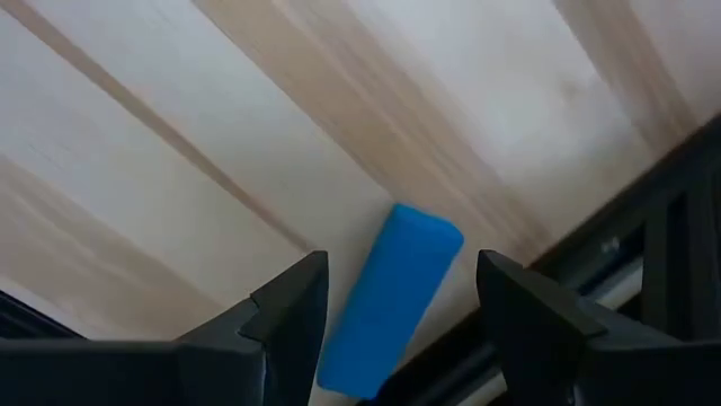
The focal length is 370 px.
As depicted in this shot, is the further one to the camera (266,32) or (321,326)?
(266,32)

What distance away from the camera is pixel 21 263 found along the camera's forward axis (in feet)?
0.47

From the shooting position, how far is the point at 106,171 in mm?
135

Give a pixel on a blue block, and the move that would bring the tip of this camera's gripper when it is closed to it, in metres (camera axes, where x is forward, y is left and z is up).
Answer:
[390, 296], offset (0.039, 0.000, -0.018)

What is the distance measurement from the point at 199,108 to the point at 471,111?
9.9cm

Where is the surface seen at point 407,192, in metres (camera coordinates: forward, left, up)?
(0.148, -0.017, 0.005)

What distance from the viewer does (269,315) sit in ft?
0.22

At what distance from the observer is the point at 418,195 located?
0.15 meters

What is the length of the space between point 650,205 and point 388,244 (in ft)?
0.34

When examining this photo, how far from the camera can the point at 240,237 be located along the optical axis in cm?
14.9

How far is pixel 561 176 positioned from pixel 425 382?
11.1cm

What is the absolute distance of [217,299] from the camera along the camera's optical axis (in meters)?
0.16

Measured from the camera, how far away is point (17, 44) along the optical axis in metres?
0.12

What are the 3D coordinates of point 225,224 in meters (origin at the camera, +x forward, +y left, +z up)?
(0.146, 0.055, -0.008)

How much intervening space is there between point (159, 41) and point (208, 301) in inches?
4.07

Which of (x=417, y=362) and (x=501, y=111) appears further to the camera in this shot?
(x=417, y=362)

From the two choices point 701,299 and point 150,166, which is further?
point 150,166

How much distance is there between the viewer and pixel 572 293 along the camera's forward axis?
0.08m
